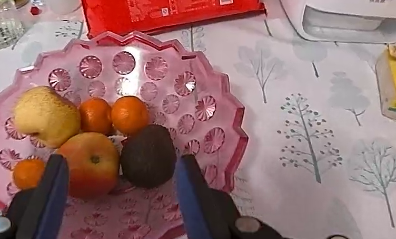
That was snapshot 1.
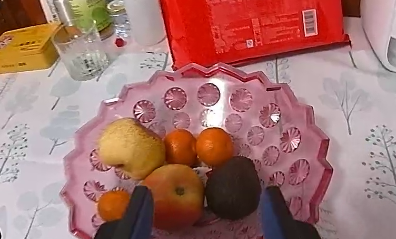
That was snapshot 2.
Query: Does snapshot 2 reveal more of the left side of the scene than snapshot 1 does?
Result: yes
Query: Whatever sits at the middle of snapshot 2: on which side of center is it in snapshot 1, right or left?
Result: left
